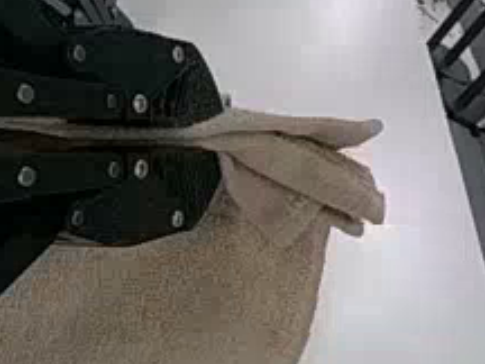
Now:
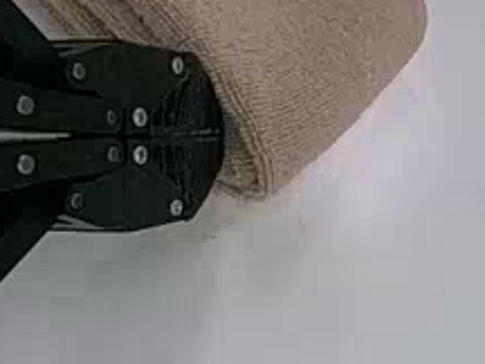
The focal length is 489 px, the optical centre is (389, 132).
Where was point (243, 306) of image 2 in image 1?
out of view
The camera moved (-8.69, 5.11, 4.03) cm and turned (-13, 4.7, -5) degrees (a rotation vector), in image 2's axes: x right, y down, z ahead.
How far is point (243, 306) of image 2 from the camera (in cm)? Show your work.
In image 1: out of view, so can't triangulate
Depth ≈ 20.5 cm
